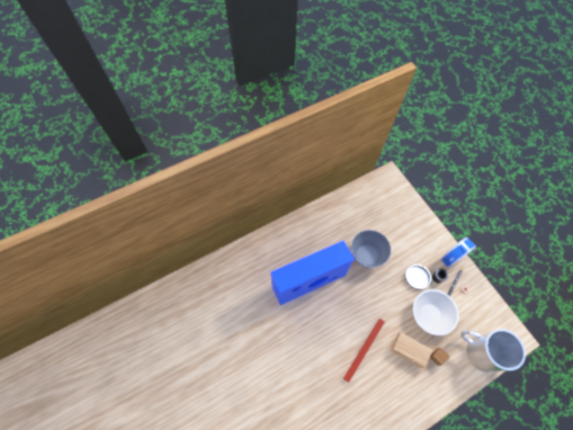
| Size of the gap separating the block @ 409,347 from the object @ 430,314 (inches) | 1.2 |
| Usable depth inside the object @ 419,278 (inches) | 0.4 |
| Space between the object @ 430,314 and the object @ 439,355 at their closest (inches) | 1.1 |
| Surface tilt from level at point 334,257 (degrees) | 0 |
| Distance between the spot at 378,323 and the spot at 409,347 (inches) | 3.4 |
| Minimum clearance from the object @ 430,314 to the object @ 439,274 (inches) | 1.3 |
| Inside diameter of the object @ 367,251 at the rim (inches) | 3.8 |
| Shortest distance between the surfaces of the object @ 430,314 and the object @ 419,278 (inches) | 0.8 |
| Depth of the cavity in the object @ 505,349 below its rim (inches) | 3.3 |
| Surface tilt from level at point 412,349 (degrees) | 0 |
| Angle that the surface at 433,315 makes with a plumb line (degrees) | 89 |
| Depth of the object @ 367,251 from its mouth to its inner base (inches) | 1.9 |
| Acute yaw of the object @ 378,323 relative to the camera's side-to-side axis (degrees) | 54 |
